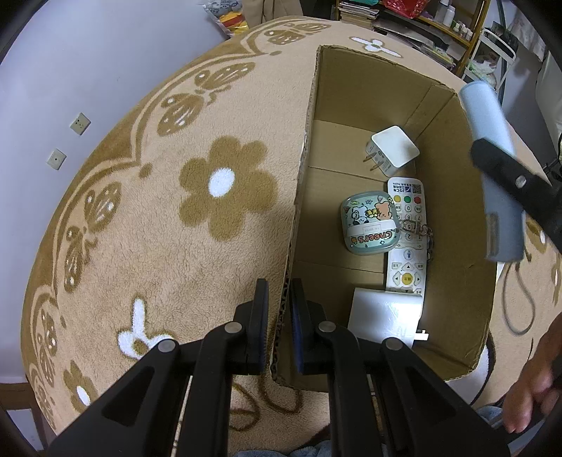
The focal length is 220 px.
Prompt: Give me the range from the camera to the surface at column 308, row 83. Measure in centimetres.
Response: Judging by eye, the surface at column 308, row 83 is 26.1 cm from the camera.

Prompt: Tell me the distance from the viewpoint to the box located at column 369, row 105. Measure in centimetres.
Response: The depth at the box located at column 369, row 105 is 19.0 cm.

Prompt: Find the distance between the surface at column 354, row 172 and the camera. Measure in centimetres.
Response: From where the picture was taken, the surface at column 354, row 172 is about 21.7 cm away.

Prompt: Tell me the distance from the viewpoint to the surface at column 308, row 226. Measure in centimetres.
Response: The surface at column 308, row 226 sits 20.6 cm from the camera.

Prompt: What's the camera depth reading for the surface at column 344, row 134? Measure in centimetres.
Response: The surface at column 344, row 134 has a depth from the camera of 22.9 cm.

